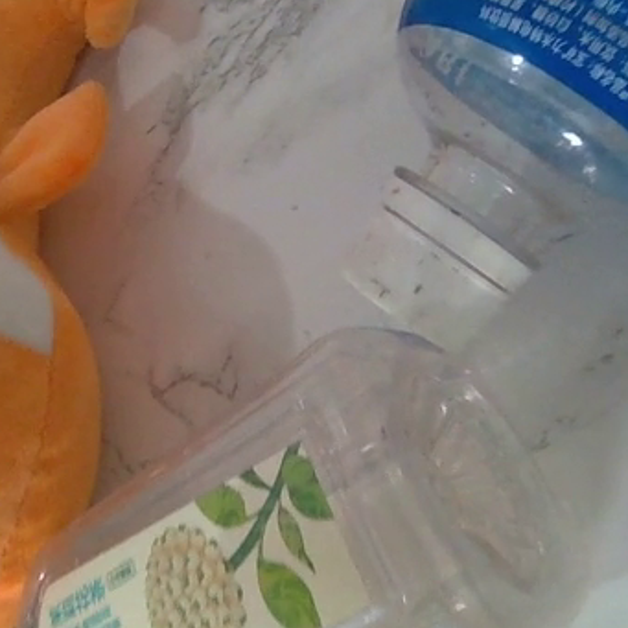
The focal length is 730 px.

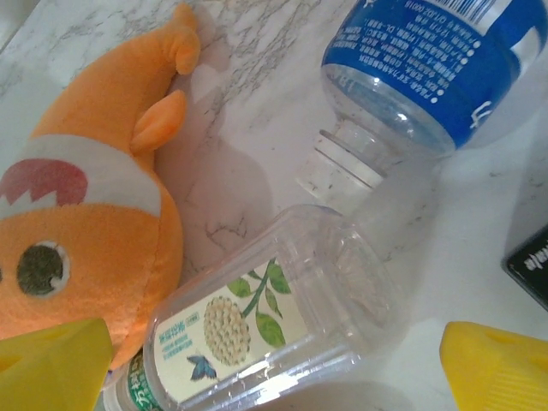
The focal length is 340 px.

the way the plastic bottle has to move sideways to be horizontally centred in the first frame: left.
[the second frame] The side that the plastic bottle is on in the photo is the right.
